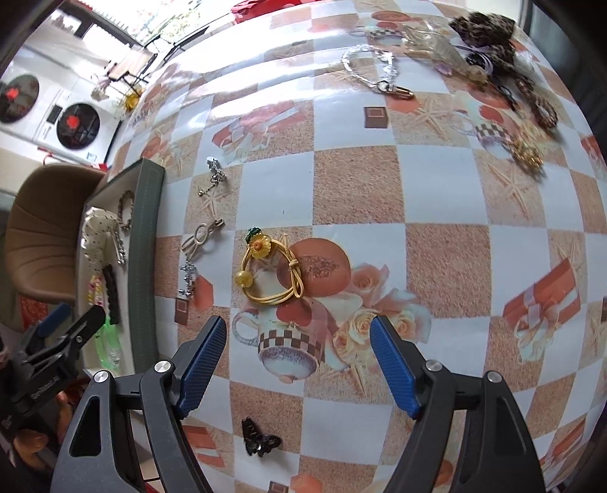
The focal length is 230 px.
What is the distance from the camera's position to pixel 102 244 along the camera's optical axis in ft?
0.804

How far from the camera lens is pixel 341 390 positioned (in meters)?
0.143

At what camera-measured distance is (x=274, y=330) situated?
0.543ft

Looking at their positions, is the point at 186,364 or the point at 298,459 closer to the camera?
the point at 186,364

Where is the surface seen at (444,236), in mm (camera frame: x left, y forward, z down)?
(-99, 134, -15)

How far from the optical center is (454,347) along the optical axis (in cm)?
12.2

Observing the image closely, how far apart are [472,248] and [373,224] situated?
0.242 feet

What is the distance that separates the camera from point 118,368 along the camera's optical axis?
23.2 centimetres

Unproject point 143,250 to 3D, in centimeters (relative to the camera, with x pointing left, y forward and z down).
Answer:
(16.3, 20.7, -0.9)

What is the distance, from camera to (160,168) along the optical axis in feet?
0.755

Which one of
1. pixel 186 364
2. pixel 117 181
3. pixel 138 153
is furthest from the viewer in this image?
pixel 138 153

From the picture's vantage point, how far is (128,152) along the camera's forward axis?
292mm

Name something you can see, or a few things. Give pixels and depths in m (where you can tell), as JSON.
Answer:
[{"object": "leopard-print band", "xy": [489, 30]}, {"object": "small black butterfly clip", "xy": [260, 441], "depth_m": 0.143}, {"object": "yellow hair tie", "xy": [271, 271]}, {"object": "bench", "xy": [131, 64]}, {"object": "silver chain", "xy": [374, 70]}]

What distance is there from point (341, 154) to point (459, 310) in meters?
0.142

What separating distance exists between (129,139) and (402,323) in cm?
48.6

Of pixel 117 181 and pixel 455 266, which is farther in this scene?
pixel 117 181

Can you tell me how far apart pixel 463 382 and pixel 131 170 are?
0.355 metres

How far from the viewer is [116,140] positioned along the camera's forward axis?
149.9cm
